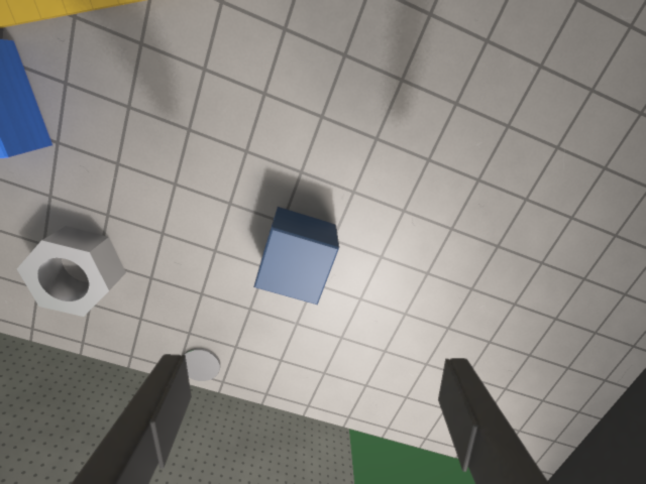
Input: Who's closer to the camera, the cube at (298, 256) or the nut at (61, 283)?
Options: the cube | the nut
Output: the cube
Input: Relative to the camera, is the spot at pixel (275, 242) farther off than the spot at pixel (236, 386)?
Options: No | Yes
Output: No
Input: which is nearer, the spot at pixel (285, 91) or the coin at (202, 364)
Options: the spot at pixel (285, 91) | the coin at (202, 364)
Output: the spot at pixel (285, 91)
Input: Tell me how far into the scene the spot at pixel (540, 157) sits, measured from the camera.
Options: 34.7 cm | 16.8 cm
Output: 16.8 cm
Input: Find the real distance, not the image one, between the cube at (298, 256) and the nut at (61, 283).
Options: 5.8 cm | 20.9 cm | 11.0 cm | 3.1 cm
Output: 11.0 cm
